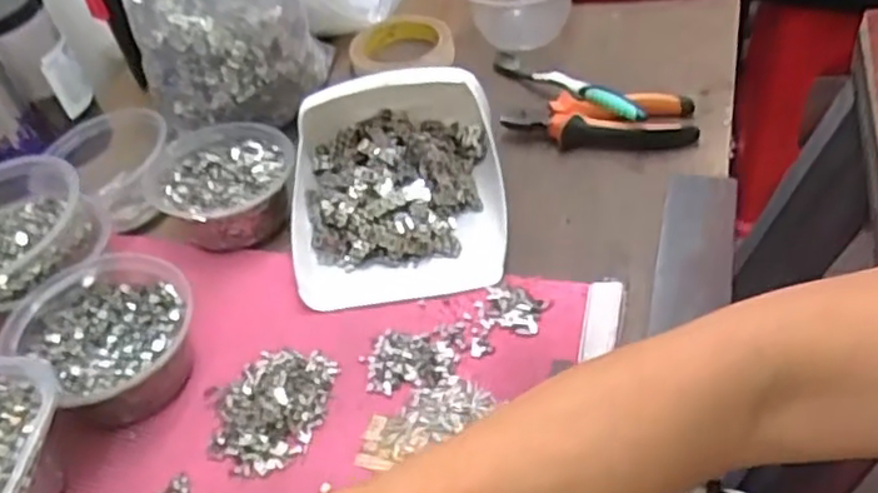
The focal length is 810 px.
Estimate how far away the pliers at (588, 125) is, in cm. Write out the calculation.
Opposite edges: (502, 125), (695, 125)
Physical size across the view ~ 15.7 cm
Size in the image = 695 - 502 = 193 px
Depth = focal length * physical size / size in the image = 810 * 15.7 / 193 = 65.9 cm
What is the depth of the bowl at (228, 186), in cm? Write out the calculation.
Opposite edges: (142, 184), (291, 184)
Physical size across the view ~ 11.6 cm
Size in the image = 291 - 142 = 149 px
Depth = focal length * physical size / size in the image = 810 * 11.6 / 149 = 63.1 cm
